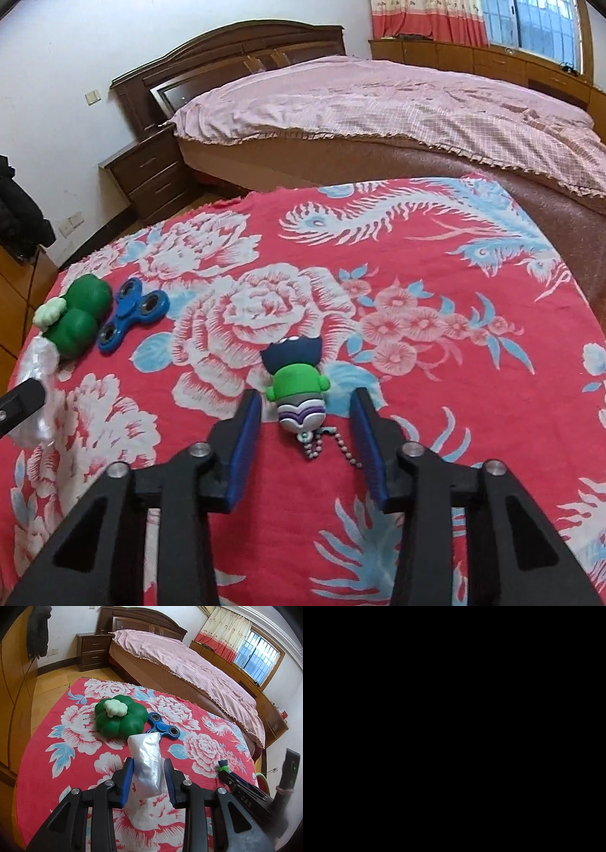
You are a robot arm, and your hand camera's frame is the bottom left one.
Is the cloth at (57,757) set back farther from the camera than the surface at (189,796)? Yes.
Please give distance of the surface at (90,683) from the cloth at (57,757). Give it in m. 0.198 m.
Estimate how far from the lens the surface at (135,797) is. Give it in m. 0.135 m.
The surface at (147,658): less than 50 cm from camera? No.
